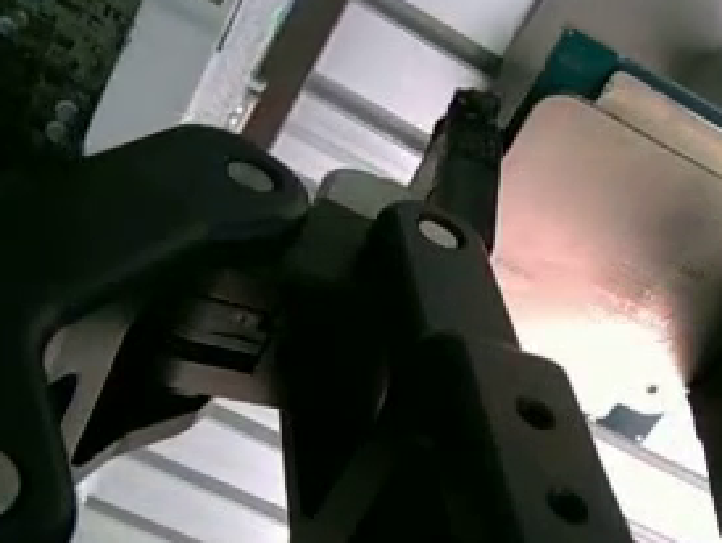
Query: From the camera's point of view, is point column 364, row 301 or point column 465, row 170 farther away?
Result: point column 465, row 170
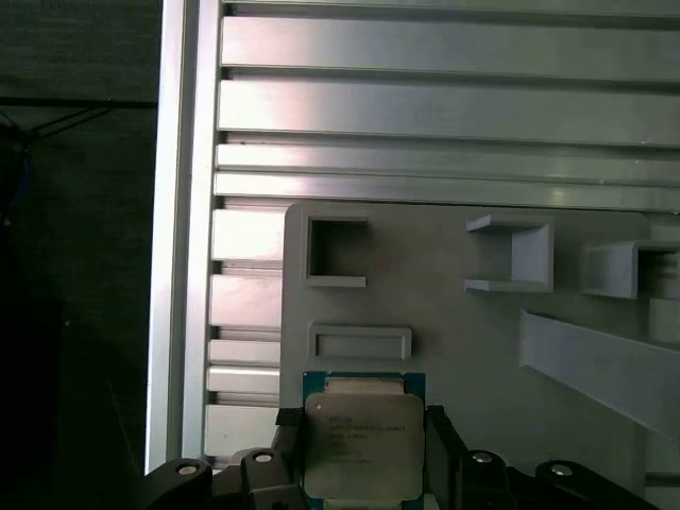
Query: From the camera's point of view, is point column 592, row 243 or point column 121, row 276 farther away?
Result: point column 121, row 276
